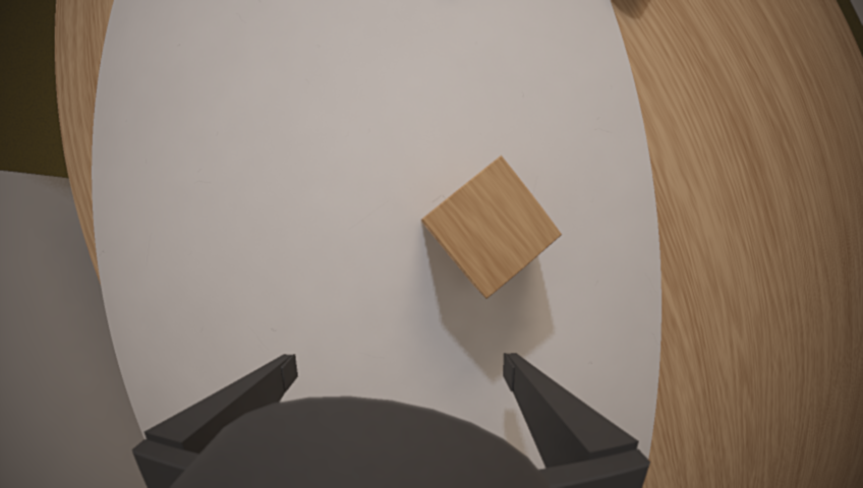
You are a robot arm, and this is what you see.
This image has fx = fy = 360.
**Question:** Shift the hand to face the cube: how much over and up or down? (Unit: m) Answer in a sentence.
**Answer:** You point straight at the cube after moving 0.033 metres to the right and 0.052 metres up.

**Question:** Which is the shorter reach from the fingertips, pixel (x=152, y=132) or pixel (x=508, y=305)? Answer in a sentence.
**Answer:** In the comparison of pixel (x=152, y=132) and pixel (x=508, y=305), the gripper's nearest is pixel (x=508, y=305).

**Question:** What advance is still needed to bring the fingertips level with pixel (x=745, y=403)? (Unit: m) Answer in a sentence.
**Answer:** In the gripper's forward direction, the gap from the tips to pixel (x=745, y=403) measures 0.030 metres.

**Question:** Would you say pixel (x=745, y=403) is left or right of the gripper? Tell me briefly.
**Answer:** Relative to my fingers, pixel (x=745, y=403) is on my right.

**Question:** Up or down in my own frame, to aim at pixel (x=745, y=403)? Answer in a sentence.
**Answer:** In this camera frame, the fingers aim at pixel (x=745, y=403) once they move down.

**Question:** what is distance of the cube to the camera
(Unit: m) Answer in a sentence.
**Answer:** Seen from the camera, the cube lies at a depth of 0.122 metres.

